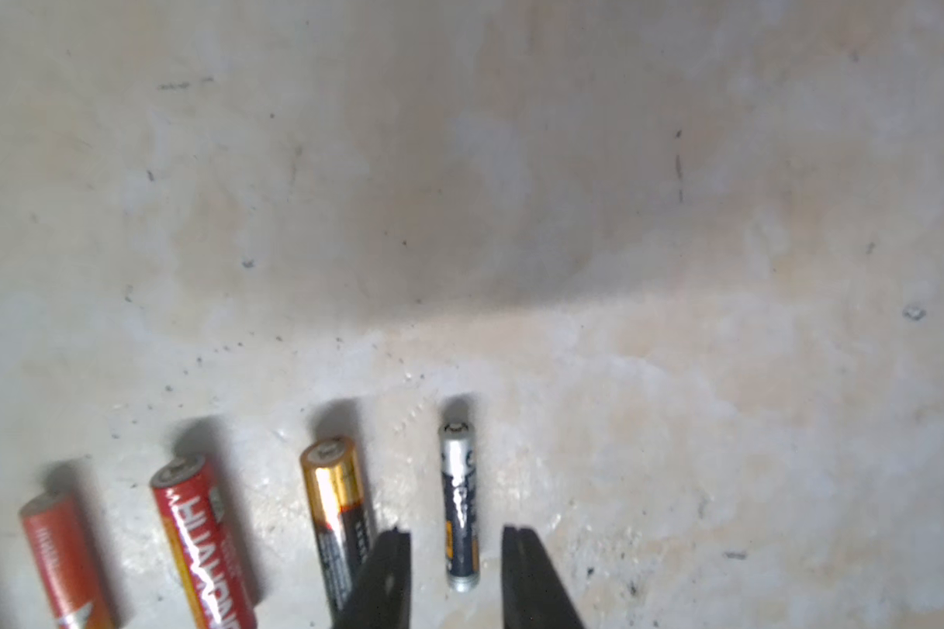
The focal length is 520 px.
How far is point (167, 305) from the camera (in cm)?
12.7
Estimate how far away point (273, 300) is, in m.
0.13
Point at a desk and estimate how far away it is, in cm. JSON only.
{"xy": [481, 129], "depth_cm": 13.0}
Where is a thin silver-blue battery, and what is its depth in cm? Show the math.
Pixel: (458, 509)
Endpoints: (456, 419), (464, 592)
Span in the image = √((464 − 456)² + (592 − 419)²) = 173 px
Real span ≈ 4.4 cm
Depth = focal length × real span / span in the image = 520 × 4.4 / 173 = 13.2 cm
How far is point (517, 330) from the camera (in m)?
0.14
